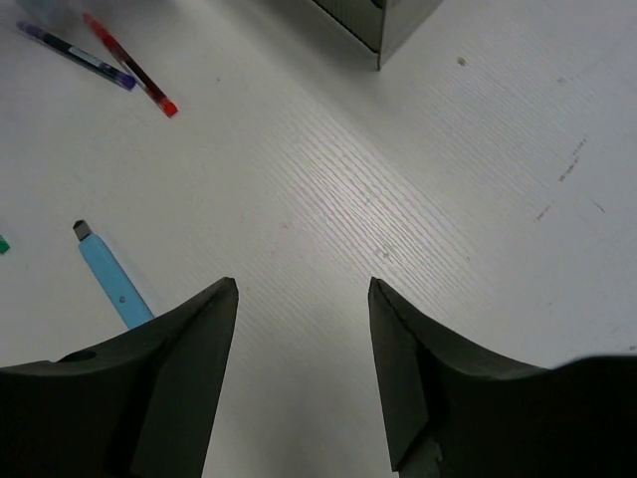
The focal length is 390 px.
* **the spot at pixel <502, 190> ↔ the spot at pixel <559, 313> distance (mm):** 93
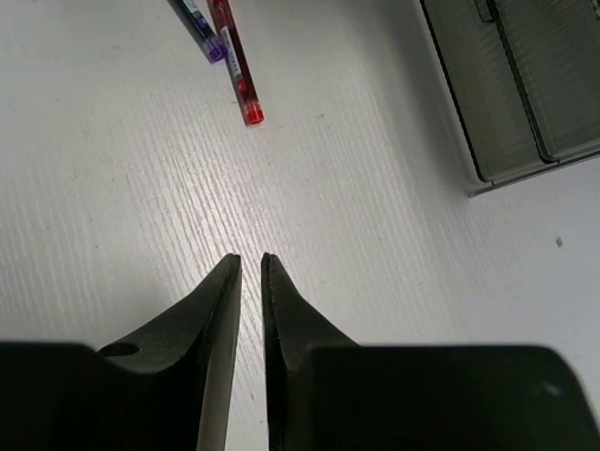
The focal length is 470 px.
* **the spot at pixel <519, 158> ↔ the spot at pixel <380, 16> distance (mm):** 128
